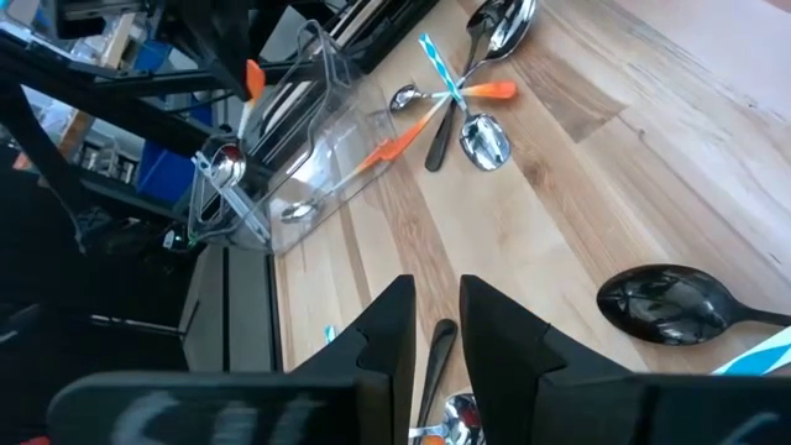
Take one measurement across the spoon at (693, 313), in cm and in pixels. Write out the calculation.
Physical span ≈ 3.8 cm
Edge pixels: (693, 268), (693, 344)
Span in the image = 344 - 268 = 76 px
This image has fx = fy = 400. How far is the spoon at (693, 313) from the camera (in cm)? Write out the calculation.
Depth = focal length * physical span / span in the image = 400 * 3.8 / 76 = 20.0 cm
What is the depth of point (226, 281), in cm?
244.1
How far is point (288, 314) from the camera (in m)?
0.463
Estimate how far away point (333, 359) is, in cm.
6.2
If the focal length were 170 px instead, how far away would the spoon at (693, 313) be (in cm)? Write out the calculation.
Depth = focal length * physical span / span in the image = 170 * 3.8 / 76 = 8.5 cm
